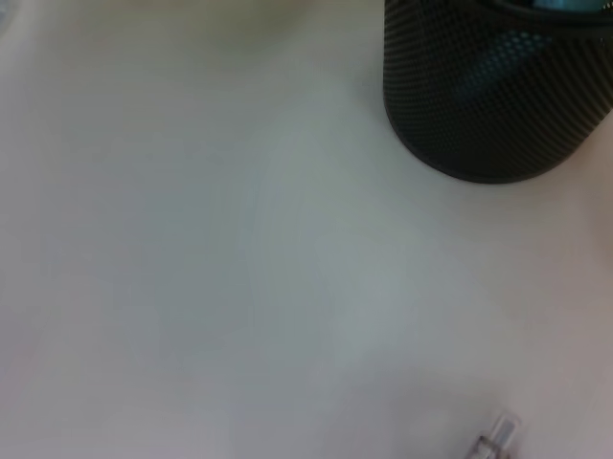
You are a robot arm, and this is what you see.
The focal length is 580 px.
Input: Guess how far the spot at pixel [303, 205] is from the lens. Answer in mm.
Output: About 216 mm.
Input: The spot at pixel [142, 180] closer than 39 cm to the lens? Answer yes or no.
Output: Yes.
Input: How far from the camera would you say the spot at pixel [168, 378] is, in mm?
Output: About 207 mm.
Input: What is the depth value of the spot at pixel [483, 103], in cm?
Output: About 16.4 cm.
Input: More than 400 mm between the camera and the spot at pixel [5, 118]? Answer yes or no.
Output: No.
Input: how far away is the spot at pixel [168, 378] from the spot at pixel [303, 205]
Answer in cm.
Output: About 7.9 cm.
